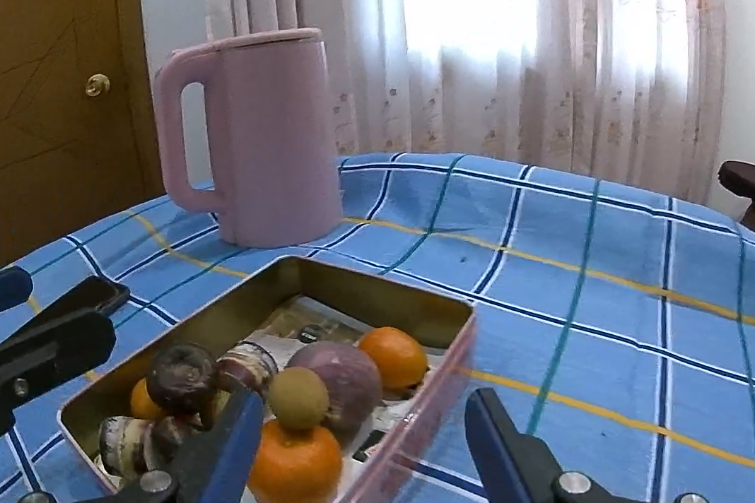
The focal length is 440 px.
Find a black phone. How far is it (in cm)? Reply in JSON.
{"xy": [90, 296], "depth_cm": 35.0}
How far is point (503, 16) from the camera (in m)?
1.063
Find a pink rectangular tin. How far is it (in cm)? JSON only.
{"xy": [399, 462], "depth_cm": 17.9}
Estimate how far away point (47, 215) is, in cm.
86.6
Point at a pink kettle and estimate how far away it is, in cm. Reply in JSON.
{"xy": [253, 135], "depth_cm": 38.6}
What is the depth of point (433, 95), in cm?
110.9
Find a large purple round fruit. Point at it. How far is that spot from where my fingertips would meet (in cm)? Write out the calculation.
Where the fingertips would meet: pixel (364, 403), depth ≈ 12.9 cm
Large purple round fruit: pixel (345, 381), depth ≈ 20.2 cm
Forward = object depth - fingertip depth = 20.2 - 12.9 = 7.3 cm
Right of the fingertips ≈ -0.8 cm
Down from the fingertips ≈ 1.0 cm
Distance = √(forward² + right² + down²) = √(7.3² + (-0.8)² + 1.0²) = 7.4 cm
